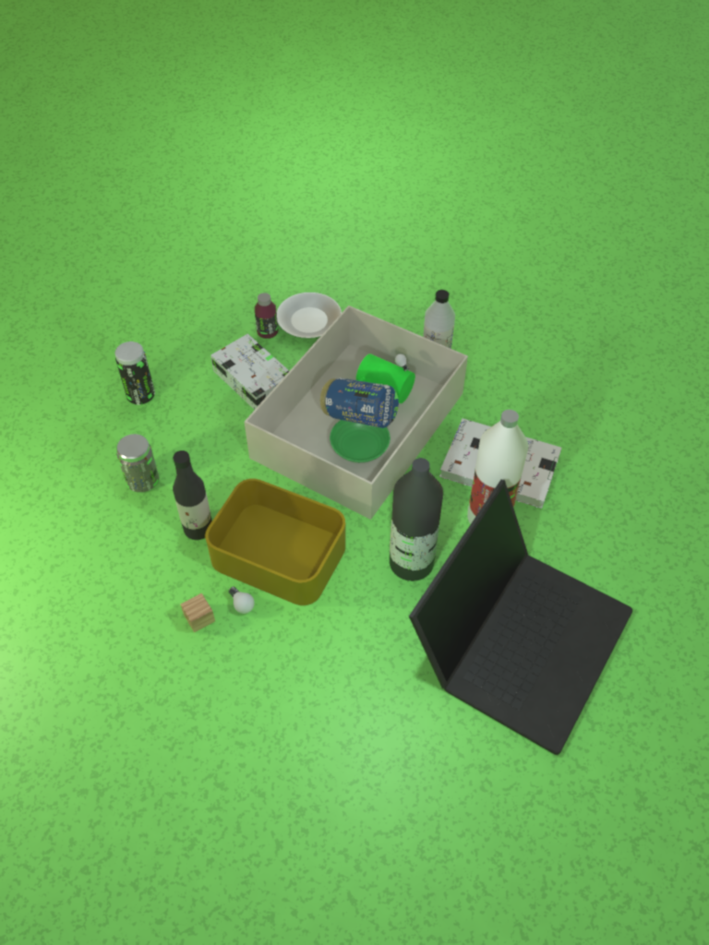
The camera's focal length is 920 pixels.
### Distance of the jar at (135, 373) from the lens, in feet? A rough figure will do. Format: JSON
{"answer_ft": 6}

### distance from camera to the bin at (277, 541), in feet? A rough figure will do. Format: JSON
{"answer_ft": 6}

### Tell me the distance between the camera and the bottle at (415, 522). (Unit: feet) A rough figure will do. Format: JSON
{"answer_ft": 5}

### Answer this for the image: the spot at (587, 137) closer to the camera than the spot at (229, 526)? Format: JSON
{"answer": false}

